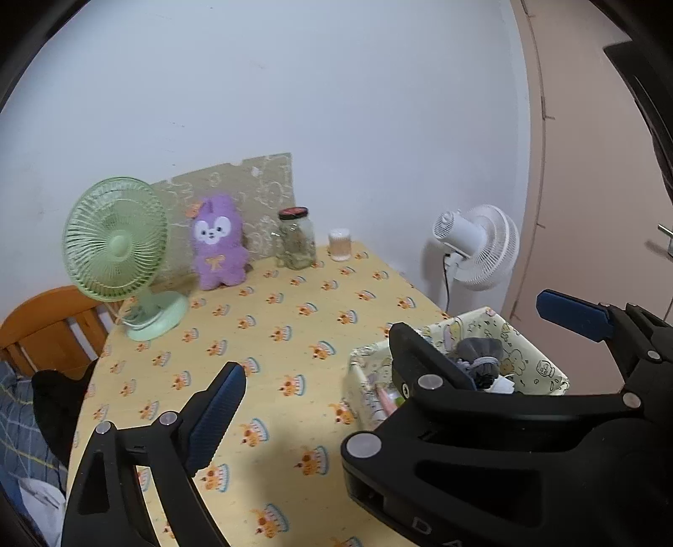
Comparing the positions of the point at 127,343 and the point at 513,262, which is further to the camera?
the point at 513,262

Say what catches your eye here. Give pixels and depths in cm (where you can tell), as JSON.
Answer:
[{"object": "white floor fan", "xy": [484, 246], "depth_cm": 69.1}, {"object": "wooden chair", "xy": [51, 328]}, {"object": "small white cup", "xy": [340, 244], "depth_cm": 62.8}, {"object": "glass jar", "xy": [297, 240]}, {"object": "yellow table", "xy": [295, 303], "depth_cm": 50.2}, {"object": "green desk fan", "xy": [118, 248], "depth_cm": 29.3}]

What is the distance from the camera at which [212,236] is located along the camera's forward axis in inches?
20.80

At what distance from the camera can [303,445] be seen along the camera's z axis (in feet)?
0.843

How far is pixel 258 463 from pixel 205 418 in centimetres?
22.2

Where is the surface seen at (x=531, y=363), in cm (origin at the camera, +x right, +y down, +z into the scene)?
(21.3, 7.7, 22.0)

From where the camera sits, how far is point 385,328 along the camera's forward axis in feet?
1.384

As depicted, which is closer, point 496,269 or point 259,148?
point 259,148

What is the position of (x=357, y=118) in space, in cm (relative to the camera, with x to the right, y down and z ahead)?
(5.0, -47.8, 58.9)

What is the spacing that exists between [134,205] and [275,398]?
1.231 feet

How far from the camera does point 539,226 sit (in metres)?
0.877

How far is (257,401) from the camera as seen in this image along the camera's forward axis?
311 millimetres

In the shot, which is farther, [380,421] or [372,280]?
[372,280]

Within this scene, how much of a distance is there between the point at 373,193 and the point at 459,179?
361mm

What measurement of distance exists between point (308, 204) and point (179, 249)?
0.371 metres

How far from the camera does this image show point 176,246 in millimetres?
581

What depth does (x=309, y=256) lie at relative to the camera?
623 mm

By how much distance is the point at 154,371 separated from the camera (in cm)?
35.0
